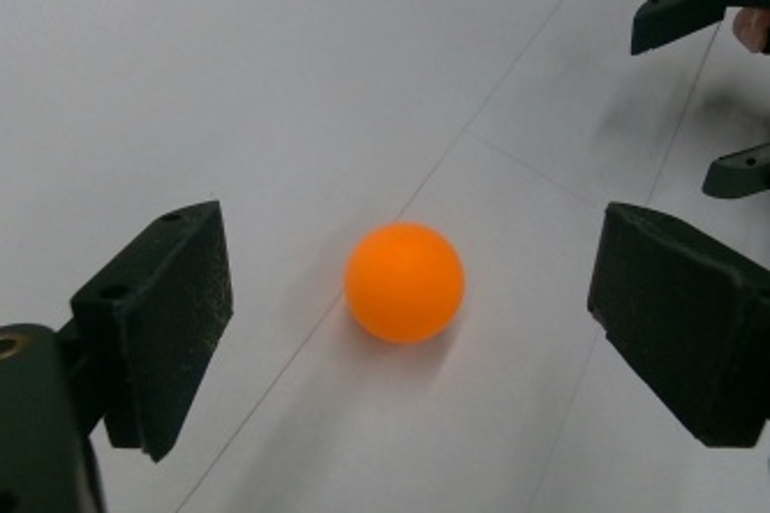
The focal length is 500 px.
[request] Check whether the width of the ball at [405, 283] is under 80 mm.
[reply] yes
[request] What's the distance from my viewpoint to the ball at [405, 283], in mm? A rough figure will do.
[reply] 152
